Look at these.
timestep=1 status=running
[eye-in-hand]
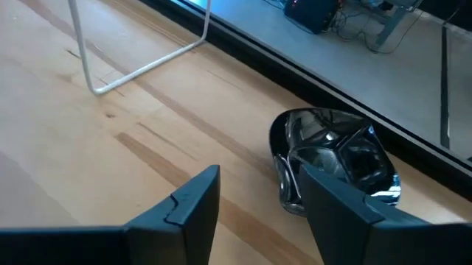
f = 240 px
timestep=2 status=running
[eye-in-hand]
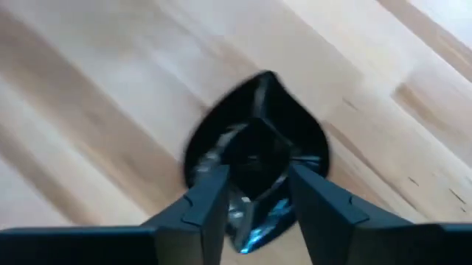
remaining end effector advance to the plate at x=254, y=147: 2 centimeters.
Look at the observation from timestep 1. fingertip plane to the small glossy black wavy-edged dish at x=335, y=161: 5 centimeters.
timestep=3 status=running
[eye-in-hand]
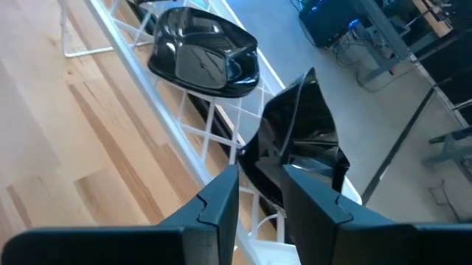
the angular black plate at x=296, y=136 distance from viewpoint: 16 centimeters.
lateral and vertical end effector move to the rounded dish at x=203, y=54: Left by 4 centimeters and up by 5 centimeters.
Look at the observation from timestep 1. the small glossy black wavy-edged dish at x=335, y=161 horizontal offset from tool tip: Right by 6 centimeters.
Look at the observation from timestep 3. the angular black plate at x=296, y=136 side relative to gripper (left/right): Right.
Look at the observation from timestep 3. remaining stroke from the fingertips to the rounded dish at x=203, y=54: 10 centimeters.
